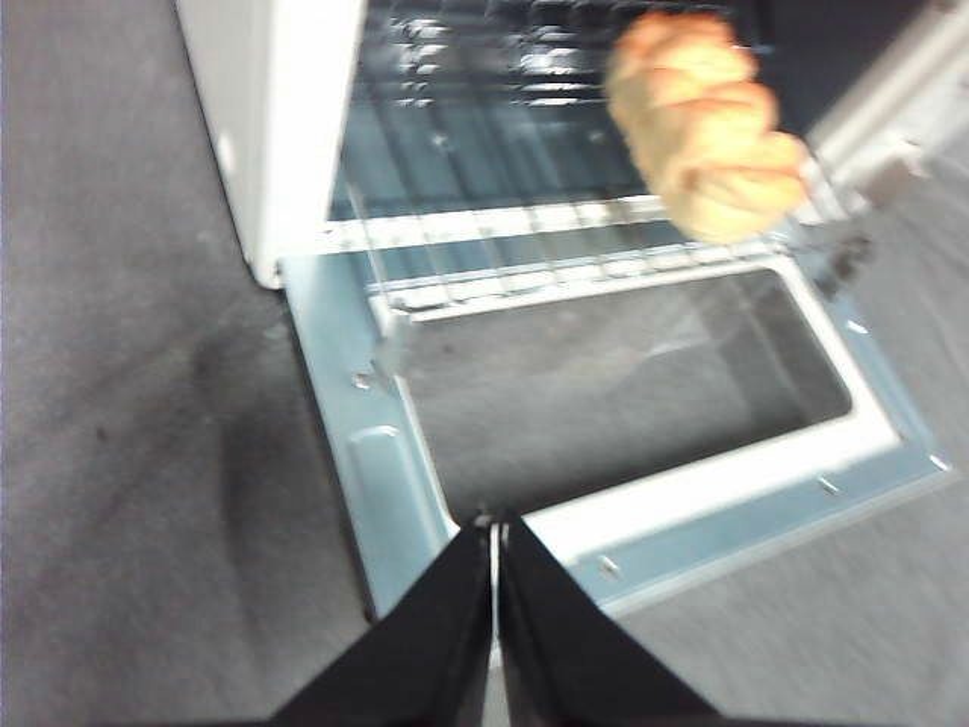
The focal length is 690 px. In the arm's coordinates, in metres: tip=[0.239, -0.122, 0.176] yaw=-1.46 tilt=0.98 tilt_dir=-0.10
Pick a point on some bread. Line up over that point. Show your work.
Bread: pixel (694, 120)
Going straight down, the gripper lands at: (374, 656)
Offset right in the image ≈ 0.093 m
Offset up in the image ≈ 0.187 m
Image right, in the arm's axes = (cos(yaw), sin(yaw)) = (cos(-1.46), sin(-1.46)) = (0.111, -0.994)
Image up, in the arm's axes = (-sin(yaw), cos(yaw)) = (0.994, 0.111)
Move = offset right × image right + offset up × image up = 0.093 × (0.111, -0.994) + 0.187 × (0.994, 0.111) = (0.196, -0.072) m
New position = tip + move = (0.239, -0.122) + (0.196, -0.072) = (0.435, -0.194) m
Distance to move = √(0.196² + (-0.072)²) = 0.209 m
Lined up already (within 0.02 m)? 0.209 ≥ 0.02, so no
